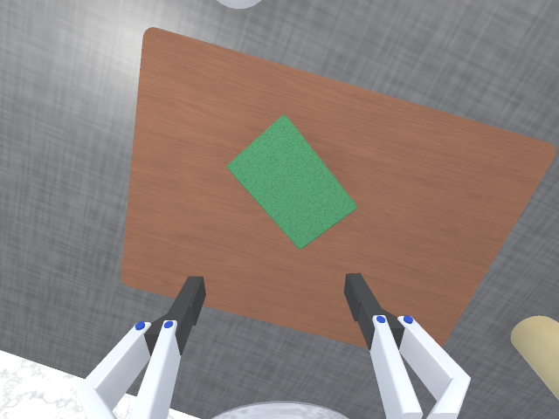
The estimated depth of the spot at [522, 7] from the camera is 8.4 inches.
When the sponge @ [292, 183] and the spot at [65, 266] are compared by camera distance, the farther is the spot at [65, 266].
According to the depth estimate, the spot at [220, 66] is 9.3 inches from the camera.
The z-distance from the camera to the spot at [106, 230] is 11.4 inches.
